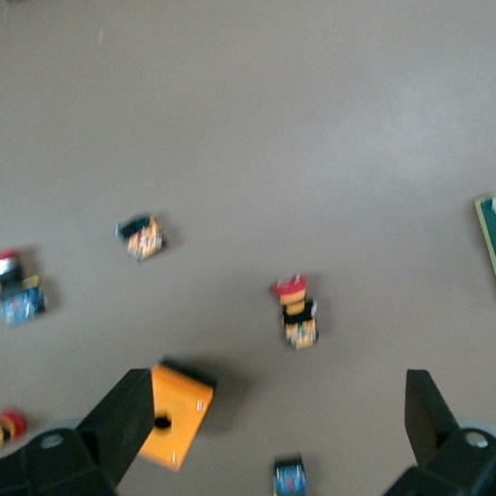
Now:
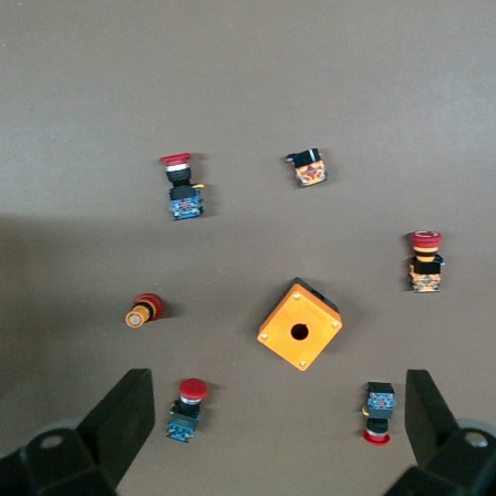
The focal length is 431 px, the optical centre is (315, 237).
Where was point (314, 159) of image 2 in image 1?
[144, 228]
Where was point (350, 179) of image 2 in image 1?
[196, 239]
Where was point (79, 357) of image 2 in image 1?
out of view
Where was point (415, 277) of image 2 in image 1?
[289, 331]
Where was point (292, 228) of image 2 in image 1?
[147, 305]
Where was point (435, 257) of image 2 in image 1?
[305, 304]
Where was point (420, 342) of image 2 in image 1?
[321, 401]
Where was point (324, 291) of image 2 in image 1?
[199, 366]
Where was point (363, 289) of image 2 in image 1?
[242, 355]
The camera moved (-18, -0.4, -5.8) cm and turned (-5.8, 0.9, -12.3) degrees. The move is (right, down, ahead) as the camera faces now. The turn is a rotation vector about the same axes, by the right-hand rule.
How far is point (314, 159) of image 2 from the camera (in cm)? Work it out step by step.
Same point in image 1: (144, 228)
Lens distortion: small
With the camera's turn undone = (144, 228) rotated by (5.8, -0.9, 12.3) degrees = (145, 146)
Disparity in x = 145 − 314 = -169 px
Pixels from centre = 145 − 315 = -170 px
Depth = (focal length × move right − pixels from centre × move ahead) / disparity = (431 × (-18) − (-170) × (-5.8)) / (-169) = (-7758 − 986) / (-169) = -8744 / (-169) = 51.7 cm
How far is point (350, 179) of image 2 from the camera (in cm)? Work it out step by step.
Same point in image 1: (196, 239)
Lens distortion: small
With the camera's turn undone = (196, 239) rotated by (5.8, -0.9, 12.3) degrees = (195, 169)
Disparity in x = 195 − 350 = -155 px
Pixels from centre = 195 − 315 = -120 px
Depth = (focal length × move right − pixels from centre × move ahead) / disparity = (431 × (-18) − (-120) × (-5.8)) / (-155) = (-7758 − 696) / (-155) = -8454 / (-155) = 54.5 cm
